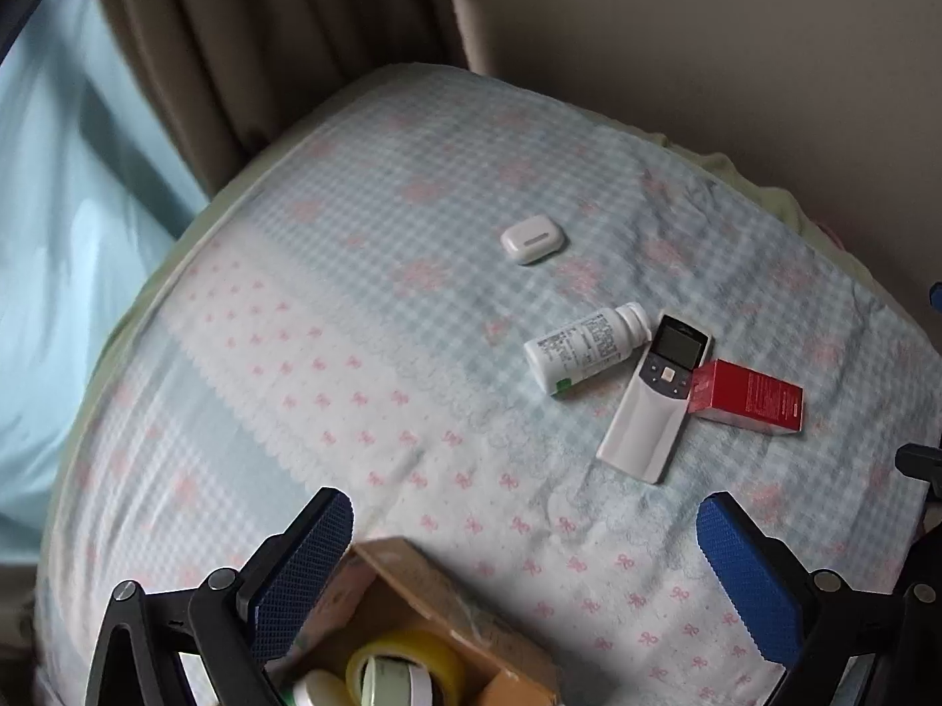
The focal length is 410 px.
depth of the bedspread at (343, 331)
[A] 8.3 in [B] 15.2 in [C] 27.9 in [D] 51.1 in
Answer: B
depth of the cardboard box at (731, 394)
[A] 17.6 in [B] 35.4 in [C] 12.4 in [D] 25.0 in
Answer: C
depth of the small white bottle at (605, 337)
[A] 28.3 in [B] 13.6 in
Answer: B
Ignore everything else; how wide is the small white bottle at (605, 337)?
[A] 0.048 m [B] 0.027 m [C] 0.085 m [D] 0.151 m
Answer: A
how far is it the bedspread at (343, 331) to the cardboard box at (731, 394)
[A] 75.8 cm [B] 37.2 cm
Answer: B
